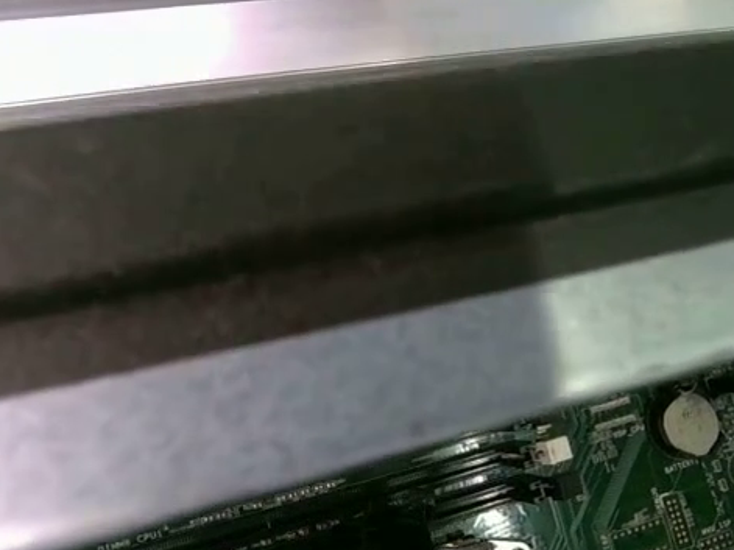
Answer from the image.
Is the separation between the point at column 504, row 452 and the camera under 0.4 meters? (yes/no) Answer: yes
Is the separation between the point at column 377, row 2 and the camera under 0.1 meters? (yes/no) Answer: no
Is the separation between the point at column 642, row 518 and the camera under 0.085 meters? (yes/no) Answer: no
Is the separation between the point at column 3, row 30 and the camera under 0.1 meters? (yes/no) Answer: no
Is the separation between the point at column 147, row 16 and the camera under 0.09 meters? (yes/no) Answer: no
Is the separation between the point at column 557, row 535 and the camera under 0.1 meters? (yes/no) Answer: no
